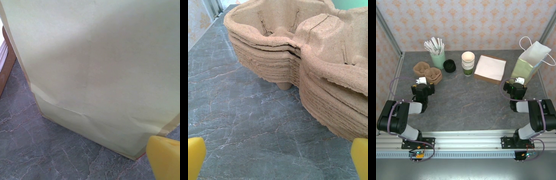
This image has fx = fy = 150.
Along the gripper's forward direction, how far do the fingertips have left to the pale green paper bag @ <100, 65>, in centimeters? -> 0.6
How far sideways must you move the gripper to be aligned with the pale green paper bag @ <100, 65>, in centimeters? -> 1.5 to the right
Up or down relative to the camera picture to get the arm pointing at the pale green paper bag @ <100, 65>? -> up
